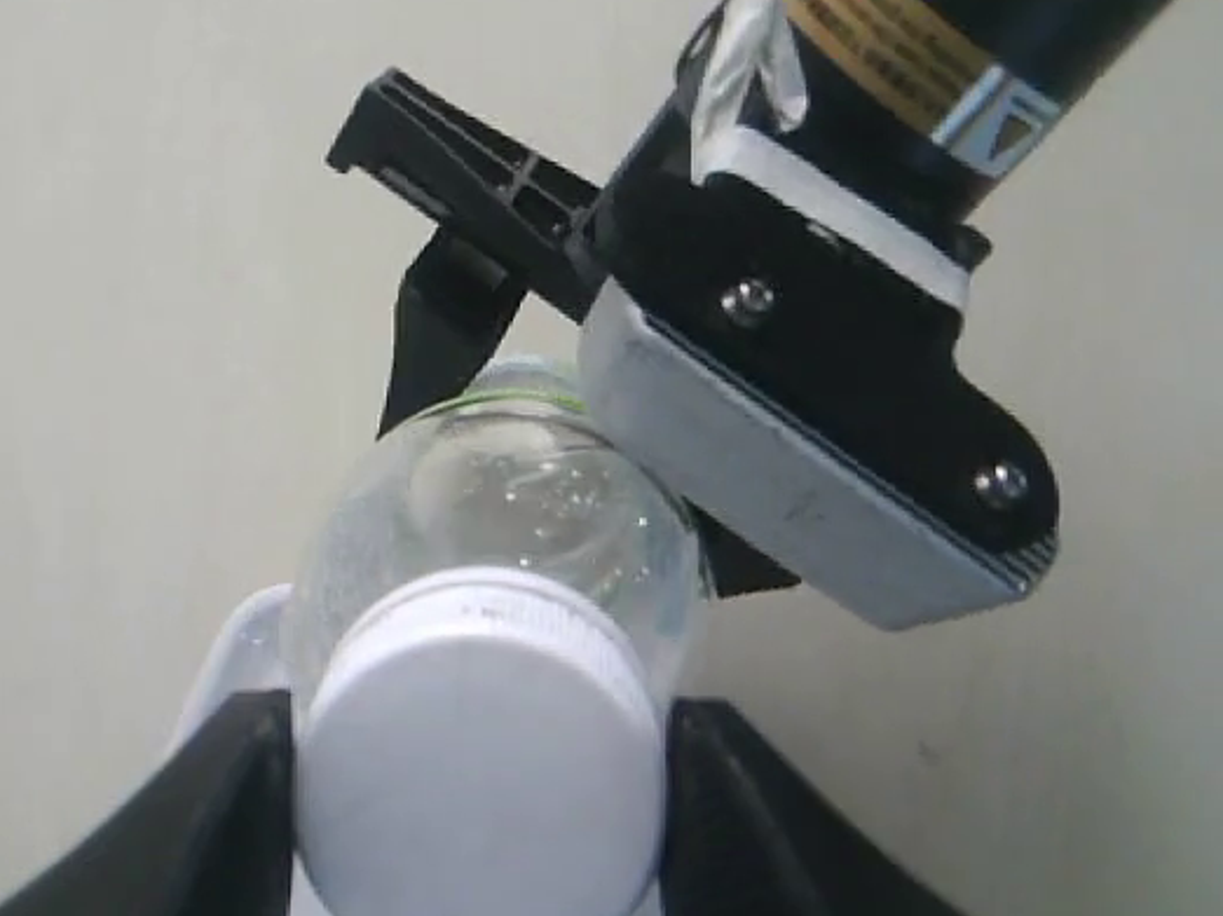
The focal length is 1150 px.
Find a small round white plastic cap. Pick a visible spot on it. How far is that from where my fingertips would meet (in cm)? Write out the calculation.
Where the fingertips would meet: at (494, 783), depth ≈ 12.0 cm
Small round white plastic cap: at (479, 748), depth ≈ 10.7 cm
Ahead = object depth − fingertip depth = 10.7 − 12.0 = -1.3 cm
Right of the fingertips ≈ -0.2 cm
Down from the fingertips ≈ -0.7 cm
Distance = √(ahead² + right² + down²) = √((-1.3)² + (-0.2)² + (-0.7)²) = 1.5 cm
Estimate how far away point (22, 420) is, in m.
0.406
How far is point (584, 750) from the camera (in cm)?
10.7
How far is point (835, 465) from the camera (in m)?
0.151
